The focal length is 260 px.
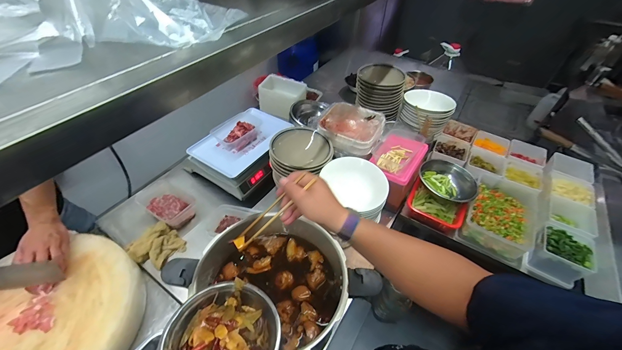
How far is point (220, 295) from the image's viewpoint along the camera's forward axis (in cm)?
48.6

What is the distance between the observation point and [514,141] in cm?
94.4

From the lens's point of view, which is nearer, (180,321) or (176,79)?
(180,321)

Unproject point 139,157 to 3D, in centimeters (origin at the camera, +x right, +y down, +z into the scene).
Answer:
(-132.4, -13.7, 202.1)

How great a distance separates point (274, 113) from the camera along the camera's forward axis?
1.154 m

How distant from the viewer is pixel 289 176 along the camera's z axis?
0.466 m

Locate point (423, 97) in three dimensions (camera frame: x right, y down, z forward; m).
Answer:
(0.492, -0.337, 1.146)

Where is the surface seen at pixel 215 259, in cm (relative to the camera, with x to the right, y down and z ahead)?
(-23.1, 20.6, 63.8)

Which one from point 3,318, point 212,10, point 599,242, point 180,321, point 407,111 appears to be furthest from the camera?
point 407,111

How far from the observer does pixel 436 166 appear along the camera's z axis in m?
0.876

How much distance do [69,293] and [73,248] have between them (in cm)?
12.1

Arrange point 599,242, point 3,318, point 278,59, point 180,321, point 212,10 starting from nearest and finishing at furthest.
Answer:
1. point 212,10
2. point 180,321
3. point 3,318
4. point 599,242
5. point 278,59

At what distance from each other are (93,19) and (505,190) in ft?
3.488

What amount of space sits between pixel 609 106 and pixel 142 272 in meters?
1.976

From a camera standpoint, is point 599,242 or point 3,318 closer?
point 3,318

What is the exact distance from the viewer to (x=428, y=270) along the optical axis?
1.300ft

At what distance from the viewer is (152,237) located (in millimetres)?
766

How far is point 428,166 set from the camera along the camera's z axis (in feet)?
2.872

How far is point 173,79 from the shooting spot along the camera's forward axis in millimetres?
1508

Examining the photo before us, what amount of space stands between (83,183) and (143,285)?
1323 millimetres

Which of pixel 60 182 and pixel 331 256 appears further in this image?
pixel 60 182

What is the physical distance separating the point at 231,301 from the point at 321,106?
85.3 cm

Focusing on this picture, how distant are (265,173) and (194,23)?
0.720 metres
